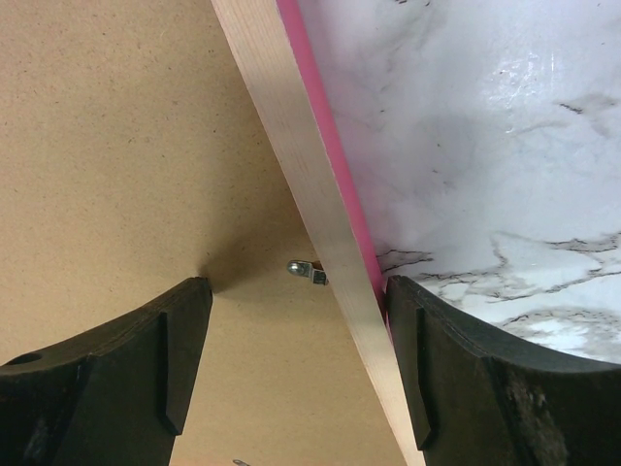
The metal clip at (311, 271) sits 0.3 inches from the gripper's fingertips.
